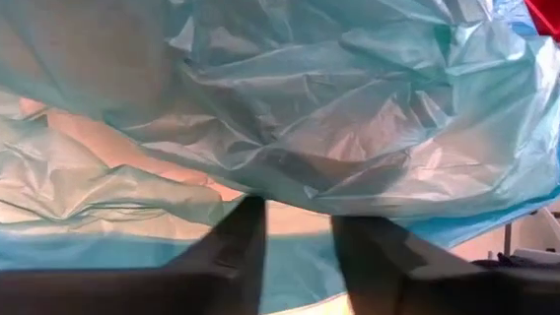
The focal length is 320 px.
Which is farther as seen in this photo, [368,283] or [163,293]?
[368,283]

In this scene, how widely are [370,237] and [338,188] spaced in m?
0.02

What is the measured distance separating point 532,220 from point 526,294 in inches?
109.74

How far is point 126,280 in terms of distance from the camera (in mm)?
34

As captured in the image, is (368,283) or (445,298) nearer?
(445,298)

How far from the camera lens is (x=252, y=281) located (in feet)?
0.23

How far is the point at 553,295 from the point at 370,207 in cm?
5.6

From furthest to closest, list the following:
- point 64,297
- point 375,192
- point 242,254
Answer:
point 375,192
point 242,254
point 64,297

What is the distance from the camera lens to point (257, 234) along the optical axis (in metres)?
0.08

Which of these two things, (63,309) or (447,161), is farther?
(447,161)

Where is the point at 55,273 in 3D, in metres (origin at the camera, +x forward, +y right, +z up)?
(0.034, -0.024, -0.013)

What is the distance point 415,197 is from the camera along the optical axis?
9.4 cm

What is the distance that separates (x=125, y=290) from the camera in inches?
1.34

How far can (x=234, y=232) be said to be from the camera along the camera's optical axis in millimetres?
74

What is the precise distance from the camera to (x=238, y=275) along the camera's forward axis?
0.06 m

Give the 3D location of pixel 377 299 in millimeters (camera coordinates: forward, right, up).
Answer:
(71, 21, -31)

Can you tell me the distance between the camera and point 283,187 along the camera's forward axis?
0.10m

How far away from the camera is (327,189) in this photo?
92 millimetres

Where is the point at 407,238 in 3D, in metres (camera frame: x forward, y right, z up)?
(0.072, 0.028, -0.018)

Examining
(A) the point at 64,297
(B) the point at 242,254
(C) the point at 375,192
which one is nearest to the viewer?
(A) the point at 64,297
